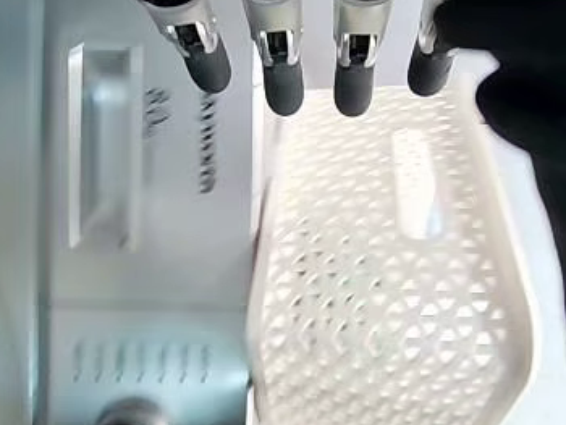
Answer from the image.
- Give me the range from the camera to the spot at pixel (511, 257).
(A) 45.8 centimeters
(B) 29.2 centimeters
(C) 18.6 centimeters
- B
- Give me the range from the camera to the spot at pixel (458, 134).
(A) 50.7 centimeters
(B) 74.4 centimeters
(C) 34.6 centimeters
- C
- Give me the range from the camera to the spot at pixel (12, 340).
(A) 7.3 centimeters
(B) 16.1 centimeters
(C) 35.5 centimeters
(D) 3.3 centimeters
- C
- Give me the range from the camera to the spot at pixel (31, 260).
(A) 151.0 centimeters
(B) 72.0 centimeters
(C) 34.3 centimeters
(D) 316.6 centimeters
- C
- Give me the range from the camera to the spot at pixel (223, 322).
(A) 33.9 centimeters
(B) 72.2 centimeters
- A
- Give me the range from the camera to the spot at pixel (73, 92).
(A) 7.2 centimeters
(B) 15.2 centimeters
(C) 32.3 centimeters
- C
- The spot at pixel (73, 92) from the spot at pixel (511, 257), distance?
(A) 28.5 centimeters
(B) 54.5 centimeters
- A
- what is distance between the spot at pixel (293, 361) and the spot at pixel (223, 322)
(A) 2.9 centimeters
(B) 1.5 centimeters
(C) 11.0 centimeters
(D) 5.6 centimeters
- D
